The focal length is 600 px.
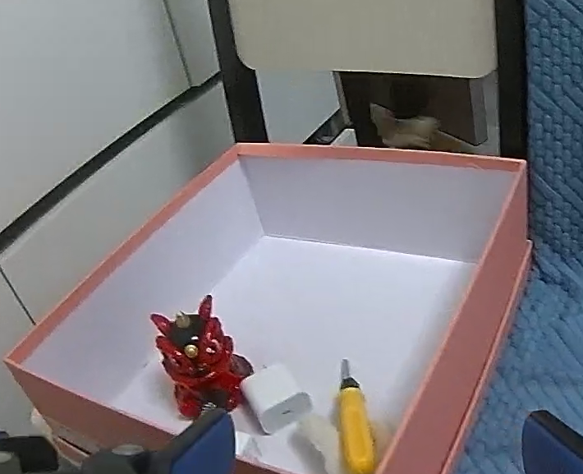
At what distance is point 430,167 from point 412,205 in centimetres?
4.8

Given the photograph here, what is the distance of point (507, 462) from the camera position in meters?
0.388

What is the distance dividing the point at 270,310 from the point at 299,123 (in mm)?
528

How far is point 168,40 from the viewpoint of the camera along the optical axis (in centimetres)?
76.7

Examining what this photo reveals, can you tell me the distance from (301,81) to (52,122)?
49.5cm

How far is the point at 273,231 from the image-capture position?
2.261 feet

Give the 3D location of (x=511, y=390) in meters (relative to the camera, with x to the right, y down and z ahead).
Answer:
(0.168, 0.118, 0.439)

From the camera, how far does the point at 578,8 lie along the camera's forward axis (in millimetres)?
410

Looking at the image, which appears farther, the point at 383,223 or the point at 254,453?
the point at 383,223

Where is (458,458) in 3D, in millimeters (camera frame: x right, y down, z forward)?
(111, 151, 384)

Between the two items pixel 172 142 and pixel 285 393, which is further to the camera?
pixel 172 142

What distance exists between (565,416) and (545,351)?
69mm

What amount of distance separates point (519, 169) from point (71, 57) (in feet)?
1.641

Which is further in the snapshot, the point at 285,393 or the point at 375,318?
the point at 375,318

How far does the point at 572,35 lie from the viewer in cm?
42.2

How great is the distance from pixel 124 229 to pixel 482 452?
527 millimetres

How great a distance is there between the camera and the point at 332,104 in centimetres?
113.2

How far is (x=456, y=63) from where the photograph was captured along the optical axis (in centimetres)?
50.5

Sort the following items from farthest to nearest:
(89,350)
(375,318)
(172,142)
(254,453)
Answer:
(172,142) > (375,318) > (89,350) > (254,453)

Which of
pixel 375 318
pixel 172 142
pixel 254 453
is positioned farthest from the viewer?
pixel 172 142

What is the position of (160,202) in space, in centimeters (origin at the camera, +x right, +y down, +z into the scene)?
(-17.7, -4.7, 80.9)

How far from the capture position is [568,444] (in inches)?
3.84

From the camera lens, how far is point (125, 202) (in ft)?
2.481
